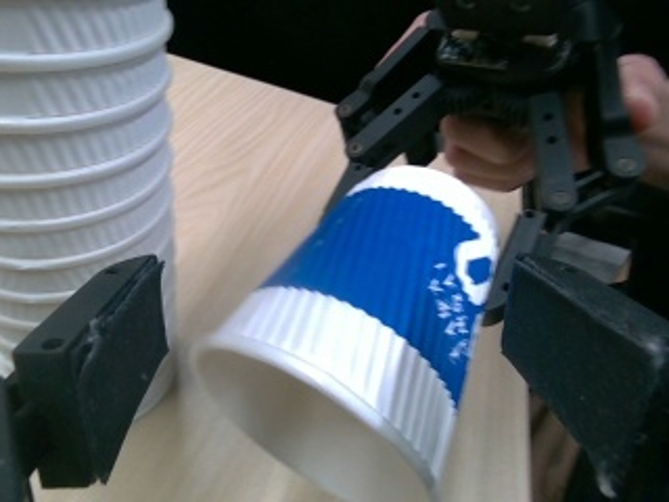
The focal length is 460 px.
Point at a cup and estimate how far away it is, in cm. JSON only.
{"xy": [331, 364], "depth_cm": 9.7}
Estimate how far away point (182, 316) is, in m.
0.265
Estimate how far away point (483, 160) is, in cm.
21.3
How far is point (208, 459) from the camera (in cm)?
20.6
